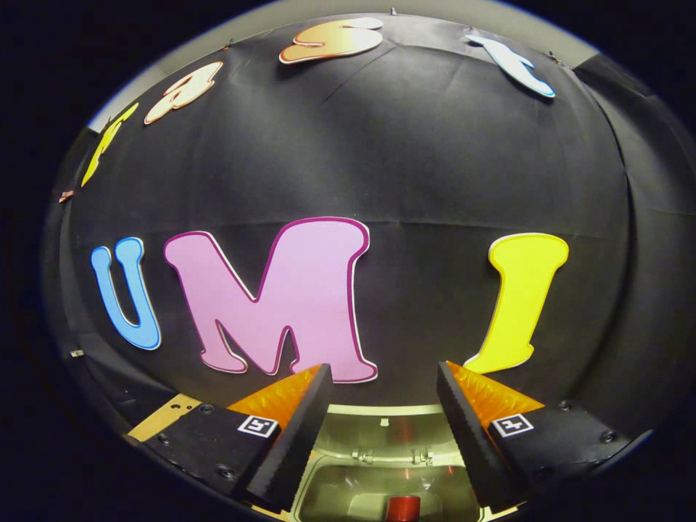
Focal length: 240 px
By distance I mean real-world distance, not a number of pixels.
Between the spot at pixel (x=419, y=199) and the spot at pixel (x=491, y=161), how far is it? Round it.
About 0.13 meters.
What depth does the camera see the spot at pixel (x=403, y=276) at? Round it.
About 0.29 meters.
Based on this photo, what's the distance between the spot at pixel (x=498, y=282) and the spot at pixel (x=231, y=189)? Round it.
About 0.41 meters.
